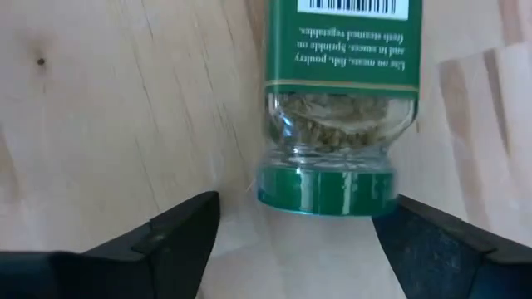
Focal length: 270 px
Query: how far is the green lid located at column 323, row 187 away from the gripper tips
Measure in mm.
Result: Estimated at 40 mm.
